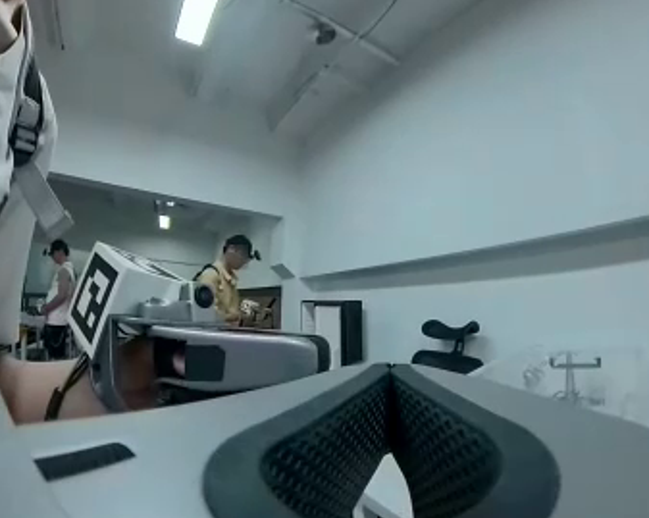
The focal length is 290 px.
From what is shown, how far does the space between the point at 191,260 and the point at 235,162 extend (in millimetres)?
2576

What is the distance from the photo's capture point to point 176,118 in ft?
8.952

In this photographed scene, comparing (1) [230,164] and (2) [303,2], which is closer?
(2) [303,2]

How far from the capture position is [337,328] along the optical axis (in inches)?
70.87

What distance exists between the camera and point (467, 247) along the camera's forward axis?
137.1cm

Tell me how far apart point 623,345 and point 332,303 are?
1.604m

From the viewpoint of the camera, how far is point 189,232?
16.287 ft

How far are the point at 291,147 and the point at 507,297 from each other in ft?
9.519

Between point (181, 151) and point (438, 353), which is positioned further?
point (181, 151)

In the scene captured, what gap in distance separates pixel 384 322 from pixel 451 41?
2.084 metres

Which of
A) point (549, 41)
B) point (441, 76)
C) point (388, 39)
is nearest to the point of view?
point (549, 41)

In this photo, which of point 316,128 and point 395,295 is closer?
point 395,295

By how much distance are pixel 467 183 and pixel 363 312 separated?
1.394 m

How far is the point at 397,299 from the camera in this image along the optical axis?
80.35 inches

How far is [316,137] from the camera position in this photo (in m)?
3.175

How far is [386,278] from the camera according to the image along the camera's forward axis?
7.131 feet

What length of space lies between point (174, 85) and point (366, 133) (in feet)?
7.063

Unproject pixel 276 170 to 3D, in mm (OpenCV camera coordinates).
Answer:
(-566, -991, 3256)

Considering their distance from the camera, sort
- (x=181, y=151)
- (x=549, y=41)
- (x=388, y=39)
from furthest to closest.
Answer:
1. (x=181, y=151)
2. (x=388, y=39)
3. (x=549, y=41)

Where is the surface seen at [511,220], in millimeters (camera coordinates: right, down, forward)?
(854, -169, 1149)

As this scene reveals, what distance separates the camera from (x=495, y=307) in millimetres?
1350

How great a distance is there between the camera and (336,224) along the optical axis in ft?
8.547

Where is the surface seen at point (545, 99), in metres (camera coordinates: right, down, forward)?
(0.999, -0.743, 0.970)
